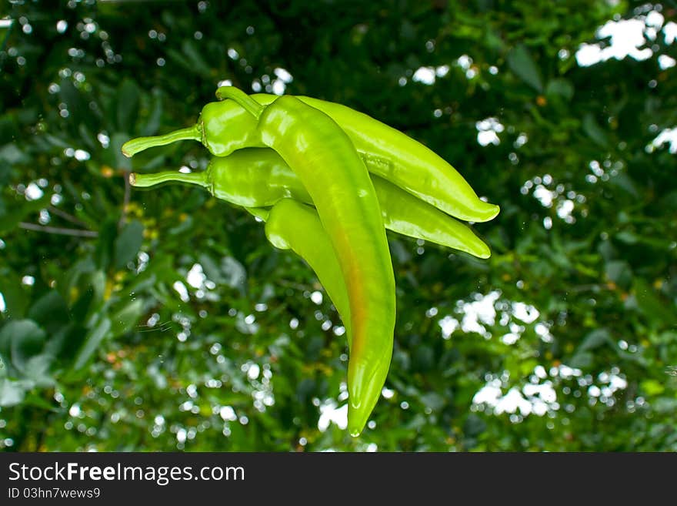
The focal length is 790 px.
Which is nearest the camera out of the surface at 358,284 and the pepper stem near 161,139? The surface at 358,284
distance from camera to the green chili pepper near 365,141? 14.3 inches
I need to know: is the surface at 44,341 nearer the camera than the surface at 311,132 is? No
